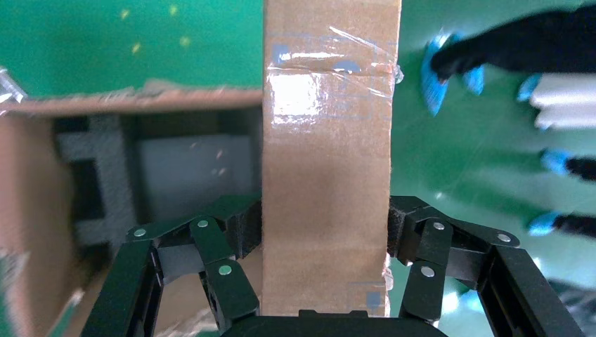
- What distance is the surface at [191, 67] from the camera at in inches? Number only.
= 20.6
- Depth ordering question: the surface at [119, 119] in front of the surface at [3, 192] relative to the camera? Reply YES or NO.
= NO
- What is the true 3D distance from the surface at [39, 86] to the surface at [100, 62] in inches? Number only.
= 3.7
- Please report the distance between the lens and the surface at [100, 62]. Measure in inches. Number only.
= 19.1
- What is the depth value of the surface at [545, 178] in inches? Number only.
= 47.0
- Camera-to-surface at [39, 86] range in inches? Number only.
= 18.2
